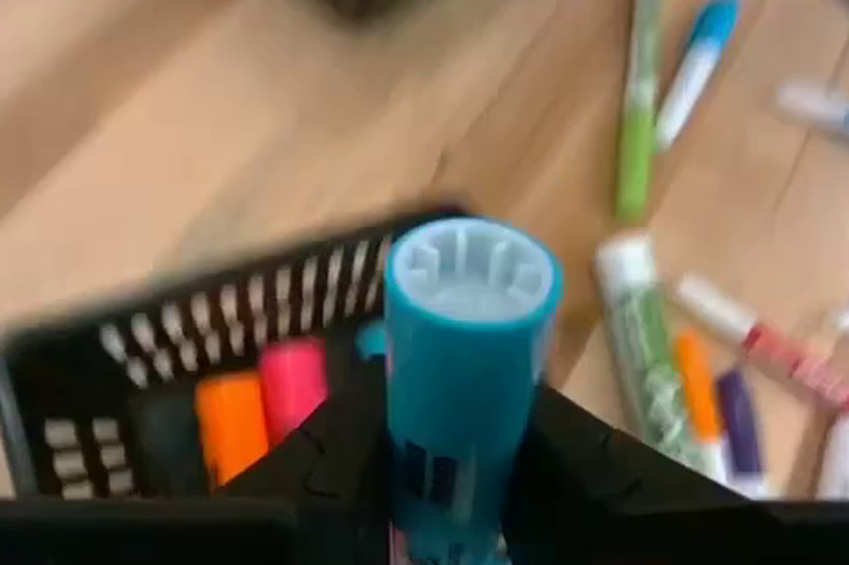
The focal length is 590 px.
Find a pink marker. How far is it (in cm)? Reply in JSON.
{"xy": [294, 366], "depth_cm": 16.0}
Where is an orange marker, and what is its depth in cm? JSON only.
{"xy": [229, 403], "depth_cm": 15.5}
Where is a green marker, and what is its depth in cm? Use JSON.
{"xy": [637, 139], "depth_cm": 22.2}
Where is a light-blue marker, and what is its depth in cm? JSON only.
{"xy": [716, 18], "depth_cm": 24.7}
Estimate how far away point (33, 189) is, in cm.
17.9
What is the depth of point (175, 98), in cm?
19.7
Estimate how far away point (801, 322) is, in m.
0.224
